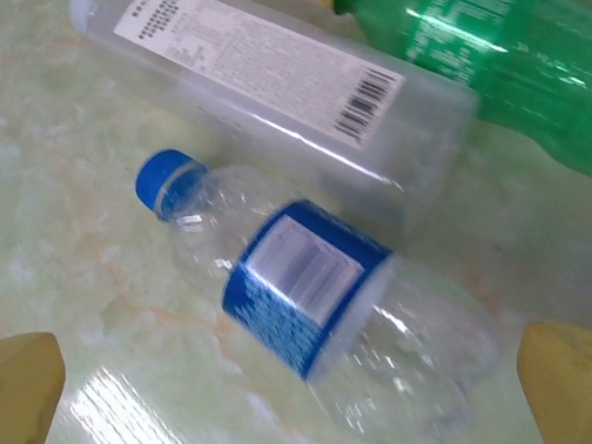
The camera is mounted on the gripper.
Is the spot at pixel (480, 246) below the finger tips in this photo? no
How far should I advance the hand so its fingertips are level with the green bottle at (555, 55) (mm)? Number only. 90
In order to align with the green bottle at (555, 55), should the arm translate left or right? right
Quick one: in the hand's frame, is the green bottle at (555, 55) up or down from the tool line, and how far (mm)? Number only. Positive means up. 43
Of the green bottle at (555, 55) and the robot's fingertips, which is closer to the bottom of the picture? the robot's fingertips
